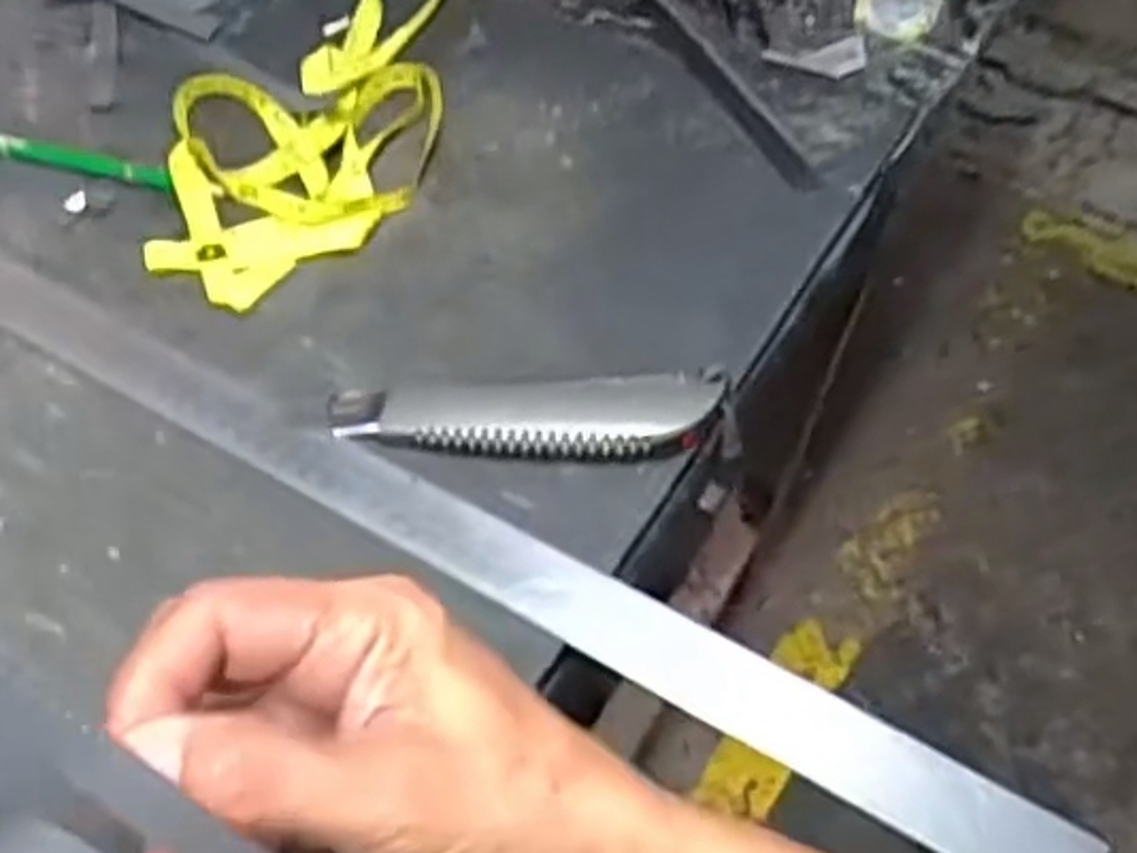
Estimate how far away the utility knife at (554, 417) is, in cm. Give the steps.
Opposite edges: (330, 430), (724, 410)
True size parallel to the image plane ≈ 15.0 cm
Apparent size = √((724 - 330)² + (430 - 410)²) = 395 px
Focal length ≈ 1190 px
Depth = focal length × true size / apparent size = 1190 × 15.0 / 395 = 45.2 cm
